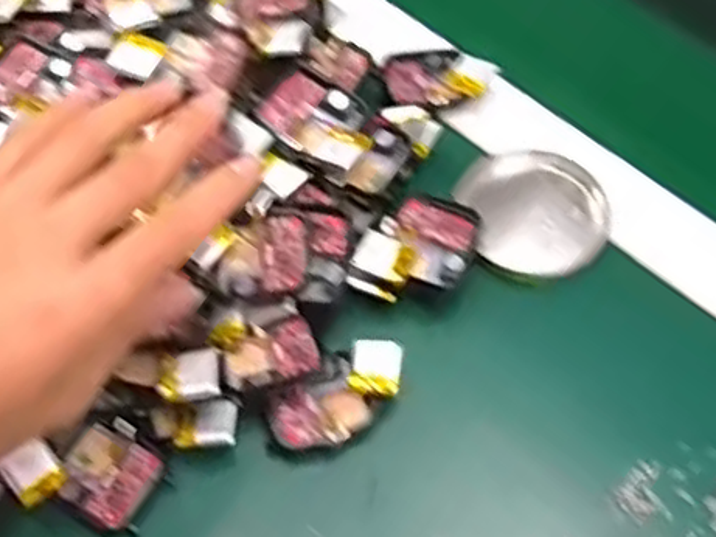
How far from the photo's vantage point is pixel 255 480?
1.193ft

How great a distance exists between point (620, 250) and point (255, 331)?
0.161 m

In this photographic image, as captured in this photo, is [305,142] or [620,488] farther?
[305,142]

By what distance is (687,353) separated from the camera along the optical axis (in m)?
0.386

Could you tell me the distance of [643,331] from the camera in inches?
15.39

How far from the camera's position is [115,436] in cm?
36.7

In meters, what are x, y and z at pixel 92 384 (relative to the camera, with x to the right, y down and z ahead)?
(-0.086, 0.038, 0.306)

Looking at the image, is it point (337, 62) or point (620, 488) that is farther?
point (337, 62)

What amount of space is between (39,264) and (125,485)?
11.2 centimetres

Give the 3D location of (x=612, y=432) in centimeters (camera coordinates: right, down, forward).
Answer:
(10.0, 6.4, 37.2)

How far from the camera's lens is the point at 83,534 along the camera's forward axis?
1.166 ft

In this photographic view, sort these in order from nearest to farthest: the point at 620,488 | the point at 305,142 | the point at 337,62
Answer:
the point at 620,488
the point at 305,142
the point at 337,62

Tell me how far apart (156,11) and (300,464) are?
20.2 centimetres

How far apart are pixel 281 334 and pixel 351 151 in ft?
0.267

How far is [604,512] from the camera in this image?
1.169 ft

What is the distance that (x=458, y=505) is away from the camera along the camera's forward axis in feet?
1.181

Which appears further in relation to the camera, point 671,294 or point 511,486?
point 671,294

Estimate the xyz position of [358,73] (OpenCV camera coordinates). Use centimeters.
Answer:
(0.0, -9.1, 44.1)

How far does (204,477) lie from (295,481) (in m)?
0.035

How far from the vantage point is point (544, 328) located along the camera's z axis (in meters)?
0.393

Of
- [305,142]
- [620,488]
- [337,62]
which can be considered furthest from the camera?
[337,62]

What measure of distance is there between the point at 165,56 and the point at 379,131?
3.78 inches

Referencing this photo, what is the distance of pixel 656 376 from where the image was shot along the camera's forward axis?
15.03 inches
